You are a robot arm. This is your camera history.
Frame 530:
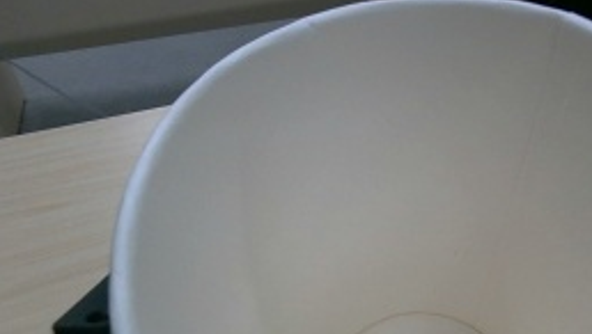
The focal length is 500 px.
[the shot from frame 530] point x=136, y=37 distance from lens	155.6 cm
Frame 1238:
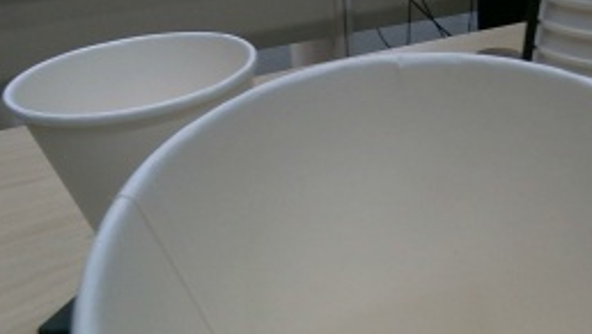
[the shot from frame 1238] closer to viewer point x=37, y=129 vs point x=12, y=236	point x=37, y=129
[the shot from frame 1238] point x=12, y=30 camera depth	149.1 cm
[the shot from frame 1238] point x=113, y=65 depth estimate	22.8 cm
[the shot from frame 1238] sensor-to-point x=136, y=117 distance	16.1 cm
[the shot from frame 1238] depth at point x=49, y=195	34.8 cm
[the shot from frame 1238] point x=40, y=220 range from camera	32.3 cm
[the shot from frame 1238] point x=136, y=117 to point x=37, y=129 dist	3.3 cm
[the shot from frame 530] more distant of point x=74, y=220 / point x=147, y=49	point x=147, y=49
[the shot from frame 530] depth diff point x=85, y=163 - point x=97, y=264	9.1 cm
